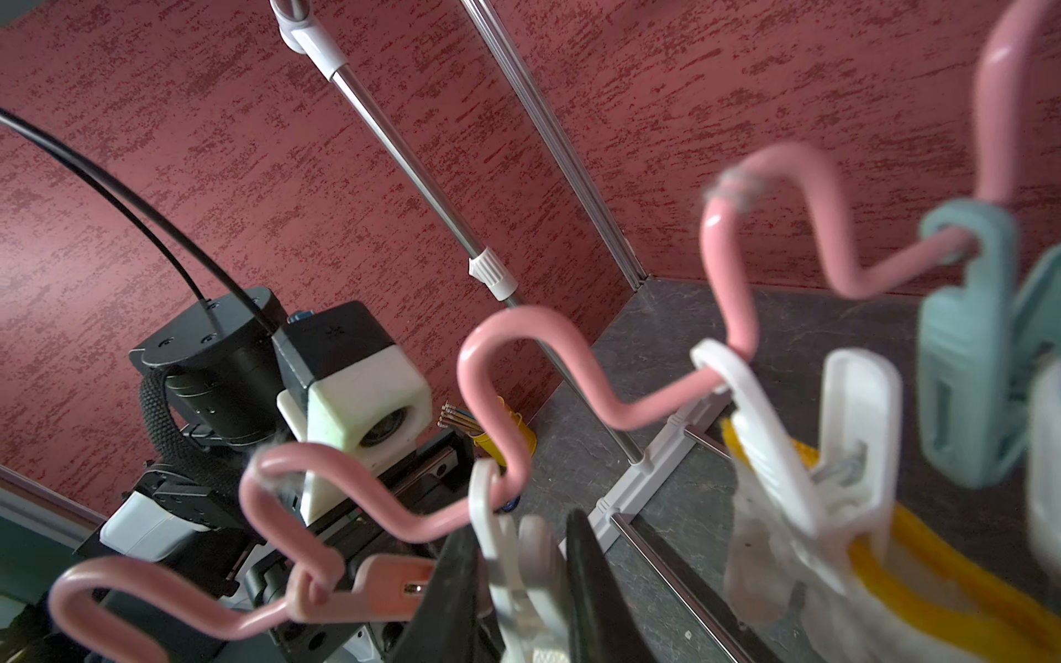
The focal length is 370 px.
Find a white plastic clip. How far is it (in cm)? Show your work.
Position in the image: (488, 270)
Endpoints: (476, 256), (509, 296)
Span in pixels = sqrt((509 - 476)**2 + (296 - 256)**2) = 52 px
True span ~ 5.1 cm
Depth = focal length * true span / span in pixels = 370 * 5.1 / 52 = 36.3 cm
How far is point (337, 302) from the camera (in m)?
0.688
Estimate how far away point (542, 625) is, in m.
0.089
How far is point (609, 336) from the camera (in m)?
0.872
